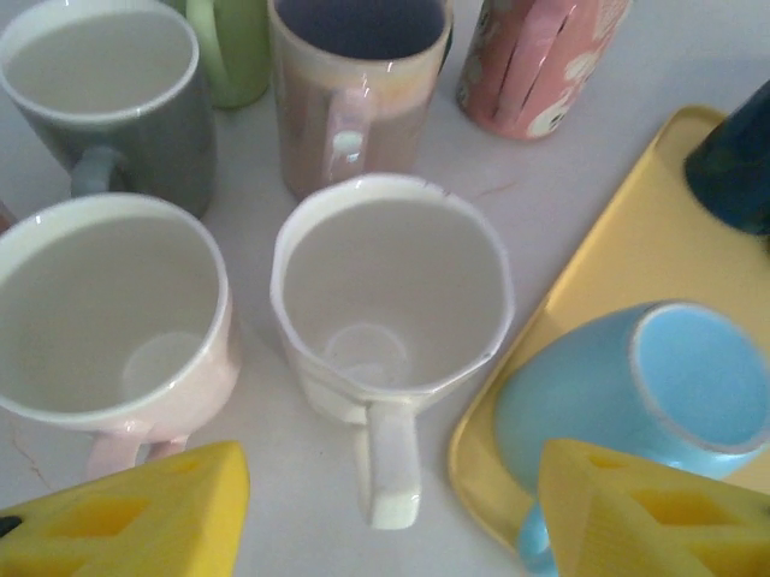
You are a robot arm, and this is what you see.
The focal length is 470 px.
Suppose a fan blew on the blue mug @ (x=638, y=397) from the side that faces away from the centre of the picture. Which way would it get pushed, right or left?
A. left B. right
A
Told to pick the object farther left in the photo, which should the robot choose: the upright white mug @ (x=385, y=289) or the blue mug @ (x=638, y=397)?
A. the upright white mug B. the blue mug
A
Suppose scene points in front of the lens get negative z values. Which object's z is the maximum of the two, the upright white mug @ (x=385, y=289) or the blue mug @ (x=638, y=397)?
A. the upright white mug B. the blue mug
B
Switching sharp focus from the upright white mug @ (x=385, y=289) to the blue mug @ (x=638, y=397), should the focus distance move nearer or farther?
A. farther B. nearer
B
